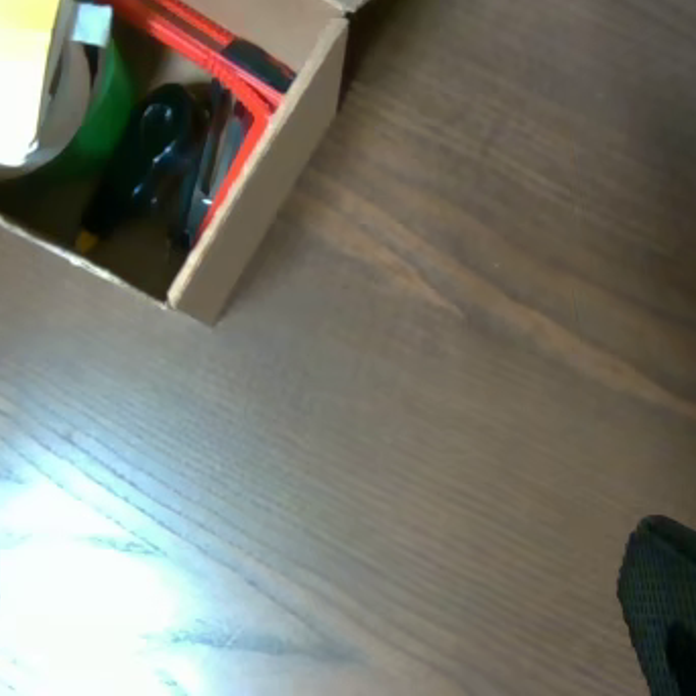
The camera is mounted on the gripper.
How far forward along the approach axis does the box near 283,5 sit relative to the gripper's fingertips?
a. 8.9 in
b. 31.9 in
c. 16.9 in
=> a. 8.9 in
